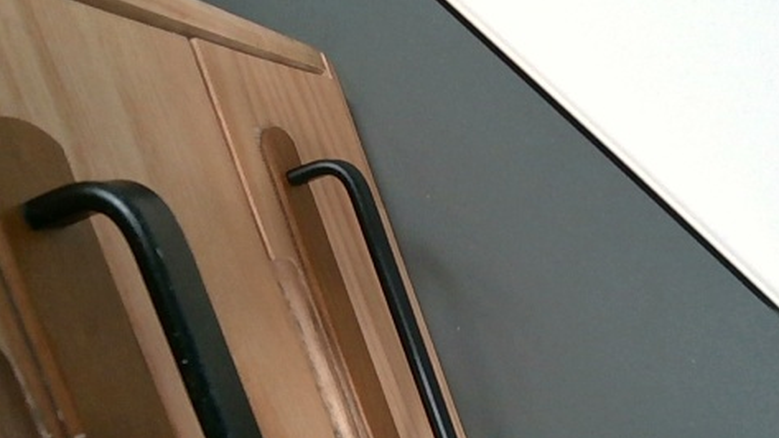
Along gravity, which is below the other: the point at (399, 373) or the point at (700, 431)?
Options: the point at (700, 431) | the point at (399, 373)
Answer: the point at (700, 431)
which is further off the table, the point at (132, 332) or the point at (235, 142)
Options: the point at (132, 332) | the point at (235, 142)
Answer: the point at (132, 332)
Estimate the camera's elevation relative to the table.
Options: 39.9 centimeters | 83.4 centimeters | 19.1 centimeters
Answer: 39.9 centimeters
